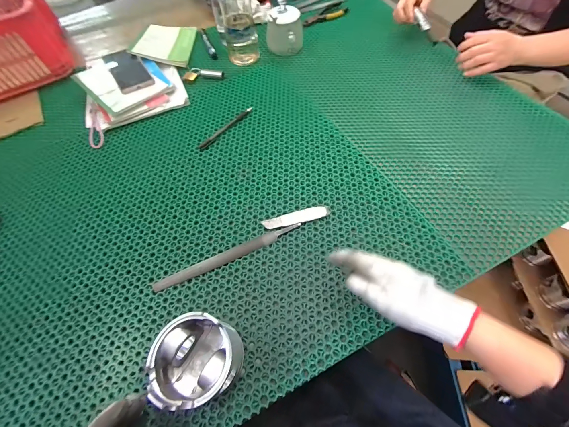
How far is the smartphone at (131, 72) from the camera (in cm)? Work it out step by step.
Edges: (117, 51), (139, 89)
True size across the view ≈ 10.5 cm
Size in the image = √((139 − 117)² + (89 − 51)²) = 44 px
Focal length ≈ 270 px
Depth = focal length × true size / size in the image = 270 × 10.5 / 44 = 64.4 cm
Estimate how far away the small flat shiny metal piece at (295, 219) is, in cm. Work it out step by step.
Edges: (263, 226), (328, 209)
True size across the view ≈ 11.4 cm
Size in the image = √((328 − 263)² + (226 − 209)²) = 67 px
Depth = focal length × true size / size in the image = 270 × 11.4 / 67 = 45.9 cm
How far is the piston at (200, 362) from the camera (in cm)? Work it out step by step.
Edges: (193, 311), (193, 409)
True size across the view ≈ 11.5 cm
Size in the image = 409 − 311 = 98 px
Depth = focal length × true size / size in the image = 270 × 11.5 / 98 = 31.7 cm
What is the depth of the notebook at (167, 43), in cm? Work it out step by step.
Edges: (129, 50), (188, 63)
True size across the view ≈ 16.5 cm
Size in the image = √((188 − 129)² + (63 − 50)²) = 60 px
Depth = focal length × true size / size in the image = 270 × 16.5 / 60 = 74.2 cm
